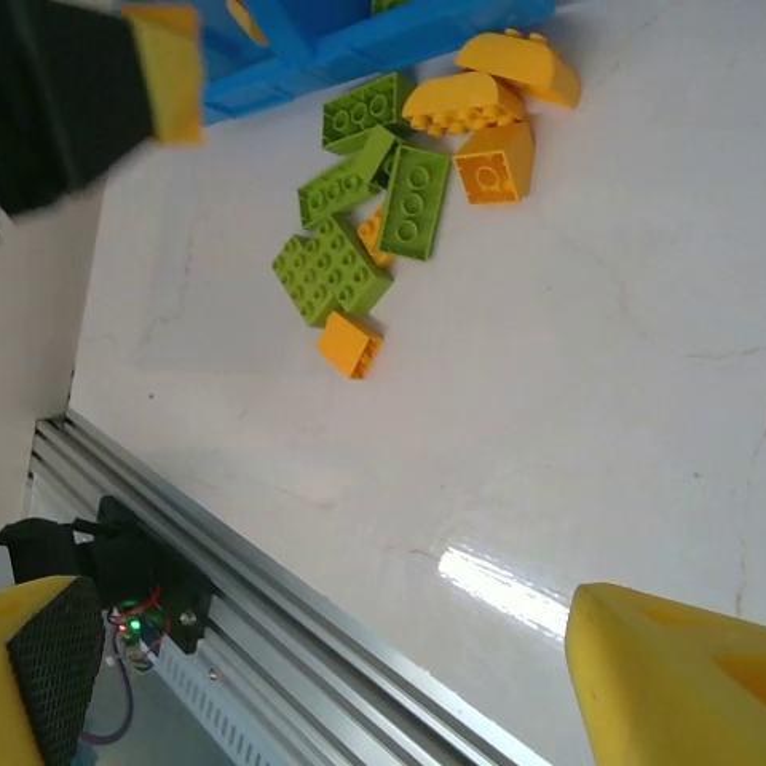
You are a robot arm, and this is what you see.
Question: How far away along the pointing direction is the orange lego at x=455, y=104 from the gripper fingertips in cm?
Answer: Roughly 30.4 cm.

Question: The lime green brick at x=418, y=176: how far in front of the fingers, along the direction the hand points in cm?
Answer: 32.4 cm forward.

Question: Teleop question: on the wrist feed, do I drive up or down to aim at the orange lego at x=455, y=104?
Answer: Up, as the camera sees it.

Question: Please give the horizontal and the vertical move that line up the jaws with the lime green brick at x=418, y=176. Use cm.
Answer: 5.3 cm to the right and 1.4 cm up, then it's aligned.

Question: Tell me the sideways distance I'd have to cover to line up with the orange lego at x=455, y=104. Use cm.
Answer: 6.8 cm to the right.

